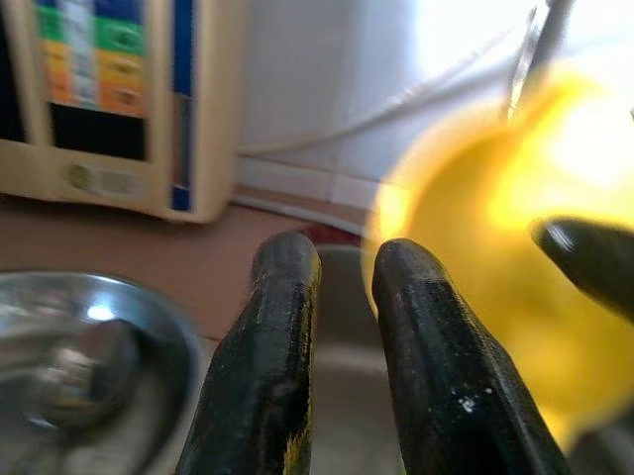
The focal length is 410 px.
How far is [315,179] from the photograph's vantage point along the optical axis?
471mm

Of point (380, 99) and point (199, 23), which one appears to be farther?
point (380, 99)

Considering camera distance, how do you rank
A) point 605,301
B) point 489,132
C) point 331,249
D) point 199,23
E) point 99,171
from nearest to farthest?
point 605,301 → point 489,132 → point 199,23 → point 99,171 → point 331,249

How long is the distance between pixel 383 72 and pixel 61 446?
0.405 metres

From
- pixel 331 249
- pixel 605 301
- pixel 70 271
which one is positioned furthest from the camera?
pixel 331 249

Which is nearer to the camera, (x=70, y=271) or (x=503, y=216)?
(x=503, y=216)

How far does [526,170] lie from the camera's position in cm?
17.0

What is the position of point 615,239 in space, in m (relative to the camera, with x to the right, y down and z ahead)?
(0.107, 0.002, 0.142)

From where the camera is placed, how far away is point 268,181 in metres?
0.474

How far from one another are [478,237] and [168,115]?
0.226m

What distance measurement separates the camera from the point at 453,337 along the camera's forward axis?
0.204 ft

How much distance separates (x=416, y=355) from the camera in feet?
0.204

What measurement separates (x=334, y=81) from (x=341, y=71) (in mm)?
12

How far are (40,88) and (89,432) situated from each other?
235mm

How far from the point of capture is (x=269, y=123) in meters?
0.446

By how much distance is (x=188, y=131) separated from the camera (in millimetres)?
290

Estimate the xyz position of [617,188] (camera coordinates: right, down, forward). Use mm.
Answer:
(121, -19, 160)

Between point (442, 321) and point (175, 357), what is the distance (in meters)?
0.168

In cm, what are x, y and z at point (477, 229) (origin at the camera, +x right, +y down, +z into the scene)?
(6.9, -0.3, 17.3)

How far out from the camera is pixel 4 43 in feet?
0.868

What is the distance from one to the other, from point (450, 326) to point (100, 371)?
0.173 meters

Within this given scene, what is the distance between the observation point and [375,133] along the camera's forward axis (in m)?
0.446

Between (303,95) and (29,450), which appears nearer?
(29,450)
